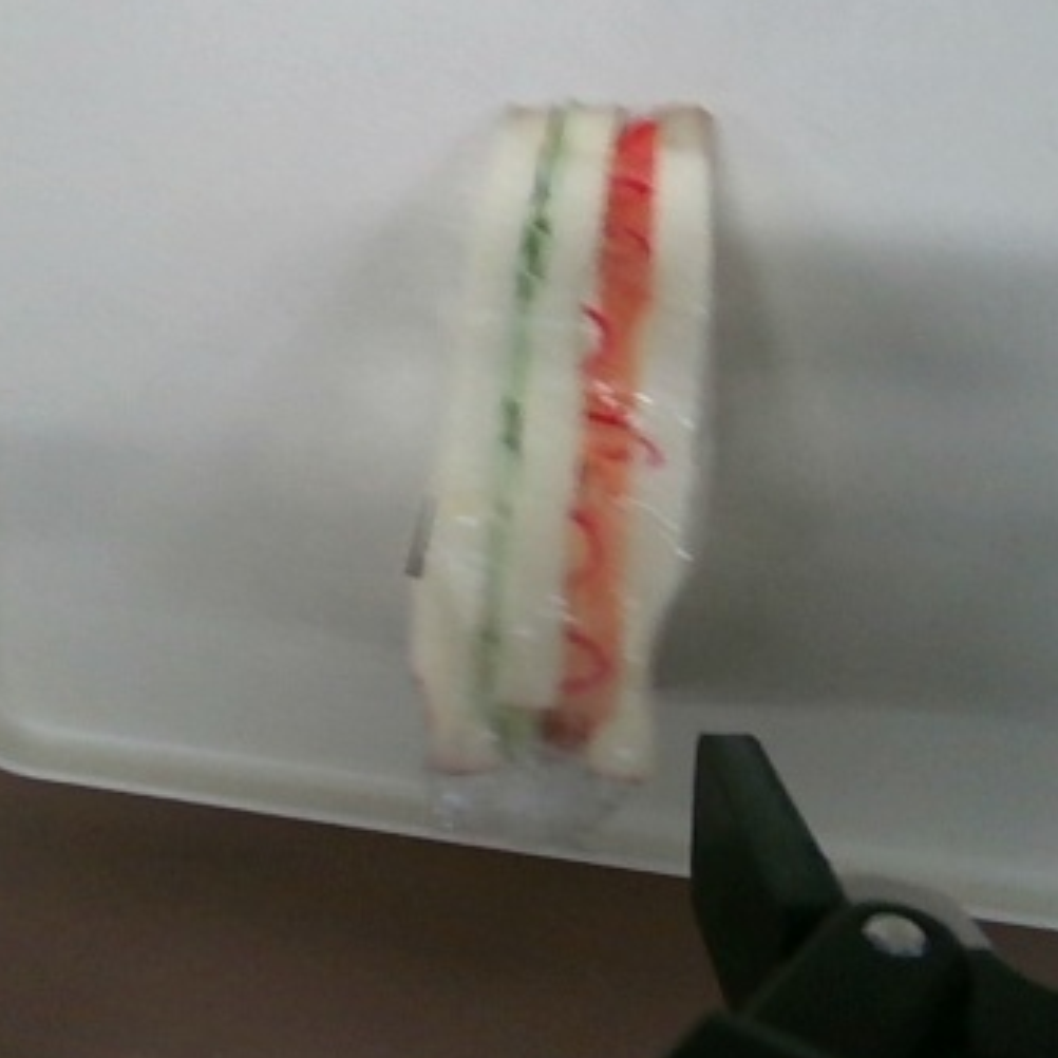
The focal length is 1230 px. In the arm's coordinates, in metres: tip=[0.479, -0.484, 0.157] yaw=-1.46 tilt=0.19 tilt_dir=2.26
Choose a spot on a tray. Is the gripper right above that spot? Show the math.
Tray: at (172, 150)
Spot straight below the gripper: (428, 527)
Offset right in the picture ≈ -0.076 m
Offset up in the picture ≈ 0.063 m
Picture right, in the arm's axes = (cos(yaw), sin(yaw)) = (cos(-1.46), sin(-1.46)) = (0.111, -0.994)
Picture up, in the arm's axes = (-sin(yaw), cos(yaw)) = (0.994, 0.111)
Move = offset right × picture right + offset up × picture up = -0.076 × (0.111, -0.994) + 0.063 × (0.994, 0.111) = (0.054, 0.083) m
Target = tip + move = (0.479, -0.484) + (0.054, 0.083) = (0.533, -0.401) m
Length of the move = √(0.054² + 0.083²) = 0.099 m
Lined up (within 0.02 m)? 0.099 ≥ 0.02, so no
